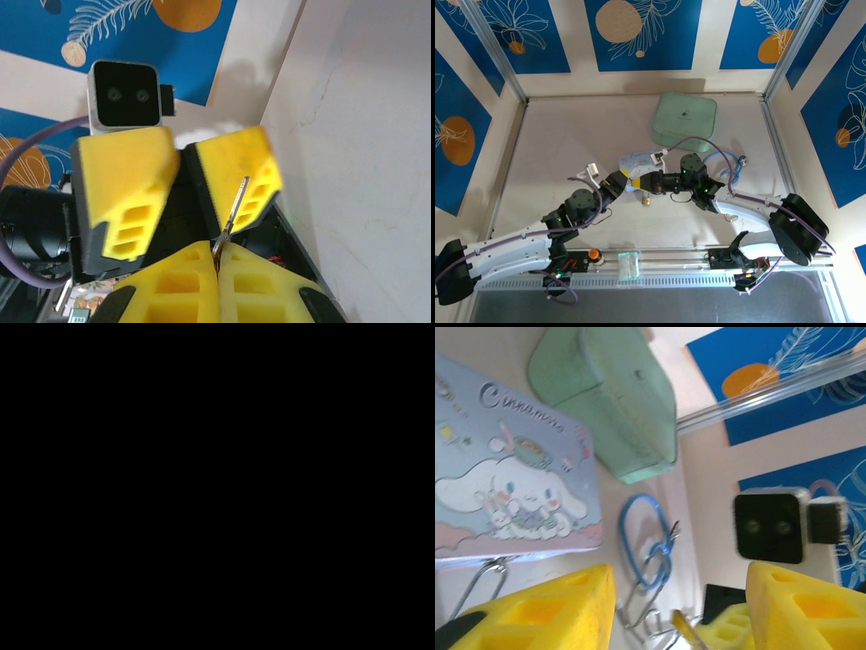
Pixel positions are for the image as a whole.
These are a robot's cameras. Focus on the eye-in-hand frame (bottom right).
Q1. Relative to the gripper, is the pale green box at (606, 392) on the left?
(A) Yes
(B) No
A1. A

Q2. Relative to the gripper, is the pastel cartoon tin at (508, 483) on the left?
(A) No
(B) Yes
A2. B

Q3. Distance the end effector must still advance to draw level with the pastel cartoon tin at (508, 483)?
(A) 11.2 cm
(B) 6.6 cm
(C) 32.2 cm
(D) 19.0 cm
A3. A

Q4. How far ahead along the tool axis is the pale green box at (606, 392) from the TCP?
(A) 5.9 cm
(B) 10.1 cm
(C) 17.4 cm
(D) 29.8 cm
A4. D

